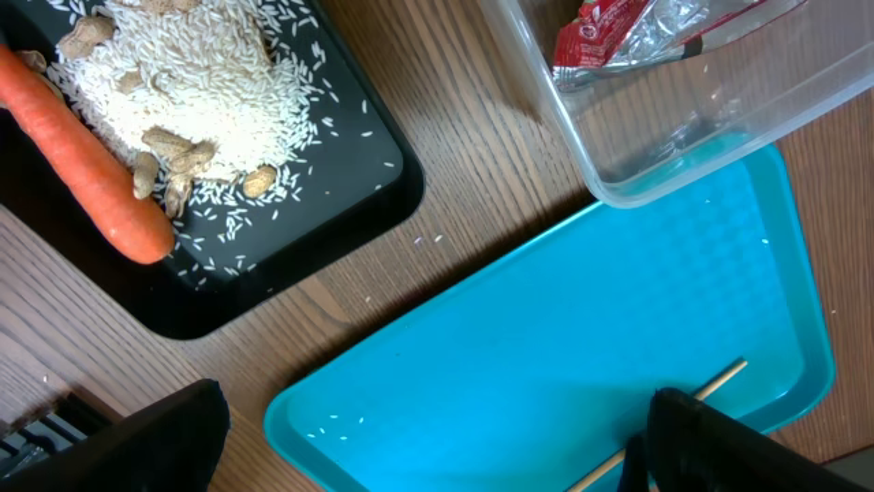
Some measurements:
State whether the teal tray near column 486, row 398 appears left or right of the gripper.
The answer is right.
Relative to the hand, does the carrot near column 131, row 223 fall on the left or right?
Should be left.
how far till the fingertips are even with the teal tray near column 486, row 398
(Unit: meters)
I'd say 0.202 meters.
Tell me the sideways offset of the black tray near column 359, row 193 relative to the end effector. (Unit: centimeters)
That's 4.8 centimeters left.
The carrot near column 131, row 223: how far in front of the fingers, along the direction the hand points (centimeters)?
Something like 15.0 centimeters.
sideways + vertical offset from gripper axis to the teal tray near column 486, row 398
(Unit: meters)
Shift 0.040 meters right and 0.200 meters down.
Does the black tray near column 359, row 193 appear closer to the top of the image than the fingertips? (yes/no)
Yes.
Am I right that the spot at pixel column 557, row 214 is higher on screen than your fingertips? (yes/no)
Yes.
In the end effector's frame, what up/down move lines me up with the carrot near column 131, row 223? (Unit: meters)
Shift 0.022 meters down.
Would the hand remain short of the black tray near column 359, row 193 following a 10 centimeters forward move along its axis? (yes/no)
Yes.
